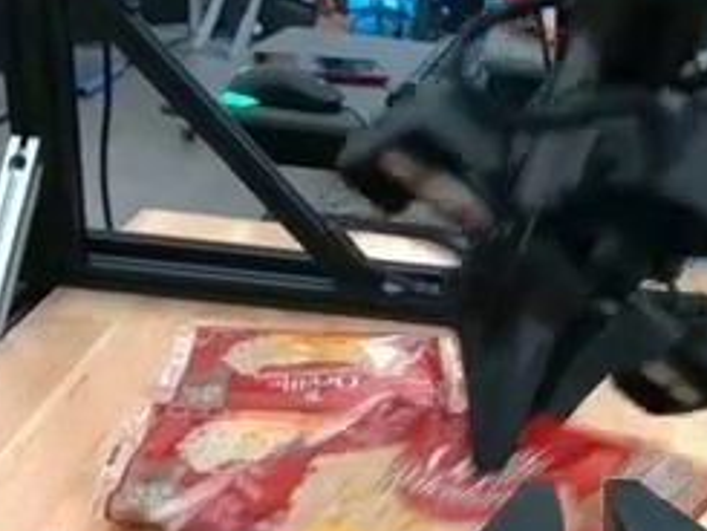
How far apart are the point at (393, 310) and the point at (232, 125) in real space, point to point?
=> ~0.170 m
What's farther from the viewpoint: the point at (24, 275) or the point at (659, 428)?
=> the point at (24, 275)
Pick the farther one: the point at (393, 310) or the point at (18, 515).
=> the point at (393, 310)
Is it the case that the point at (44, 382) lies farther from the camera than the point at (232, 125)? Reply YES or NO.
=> NO
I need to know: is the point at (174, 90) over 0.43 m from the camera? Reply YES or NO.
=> YES
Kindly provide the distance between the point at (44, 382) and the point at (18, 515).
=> ~0.131 m
